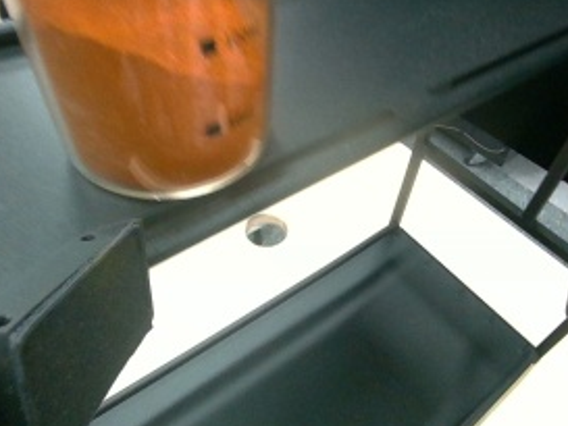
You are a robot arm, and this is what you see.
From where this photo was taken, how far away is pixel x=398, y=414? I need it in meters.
0.357

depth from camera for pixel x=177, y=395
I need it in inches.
14.3

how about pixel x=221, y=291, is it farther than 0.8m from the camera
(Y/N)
N

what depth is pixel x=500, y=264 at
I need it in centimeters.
46.2

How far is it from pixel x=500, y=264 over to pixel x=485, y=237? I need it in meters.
0.037

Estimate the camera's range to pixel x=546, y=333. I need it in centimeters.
41.1

